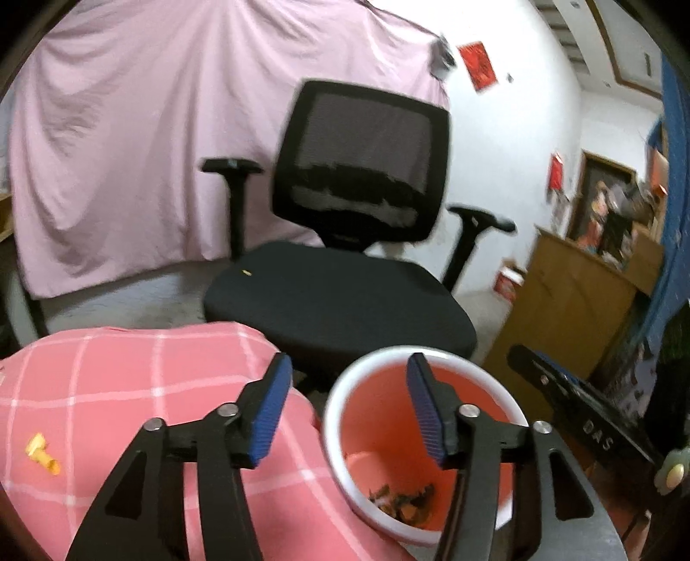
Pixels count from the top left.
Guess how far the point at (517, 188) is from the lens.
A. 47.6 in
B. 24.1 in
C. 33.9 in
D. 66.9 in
D
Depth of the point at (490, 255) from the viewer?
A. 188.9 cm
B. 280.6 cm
A
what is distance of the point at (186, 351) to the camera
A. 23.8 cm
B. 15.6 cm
A
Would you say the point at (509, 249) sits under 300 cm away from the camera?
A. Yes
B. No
A
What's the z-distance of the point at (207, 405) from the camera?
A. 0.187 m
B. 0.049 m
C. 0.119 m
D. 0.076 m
A
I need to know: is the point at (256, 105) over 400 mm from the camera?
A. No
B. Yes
B
